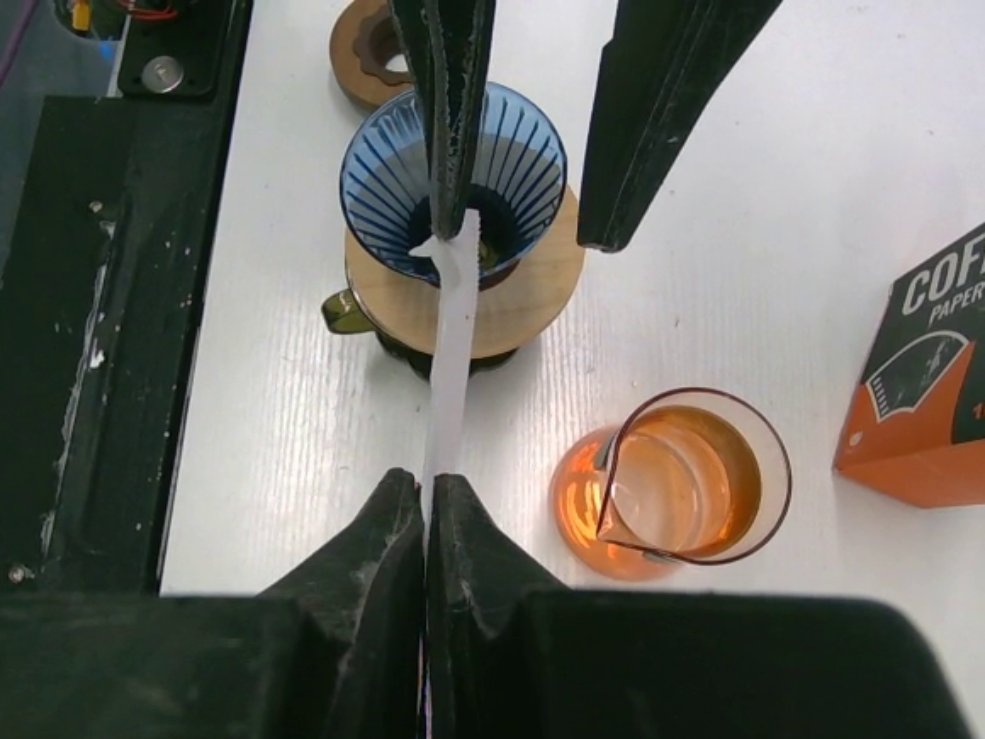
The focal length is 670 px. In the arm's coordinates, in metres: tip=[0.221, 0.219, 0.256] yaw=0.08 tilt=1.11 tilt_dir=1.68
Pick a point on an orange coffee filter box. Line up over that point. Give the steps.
Orange coffee filter box: pixel (911, 442)
Going straight down, the gripper lands at: (449, 535)
Offset right in the image ≈ 0.230 m
Offset up in the image ≈ 0.044 m
Image right, in the arm's axes = (cos(yaw), sin(yaw)) = (cos(0.08), sin(0.08)) = (0.997, 0.080)
Image up, in the arm's axes = (-sin(yaw), cos(yaw)) = (-0.080, 0.997)
Move = offset right × image right + offset up × image up = 0.230 × (0.997, 0.080) + 0.044 × (-0.080, 0.997) = (0.226, 0.062) m
Target = tip + move = (0.221, 0.219) + (0.226, 0.062) = (0.447, 0.281) m
Length of the move = √(0.226² + 0.062²) = 0.234 m
Already lined up (within 0.02 m)? 0.234 ≥ 0.02, so no
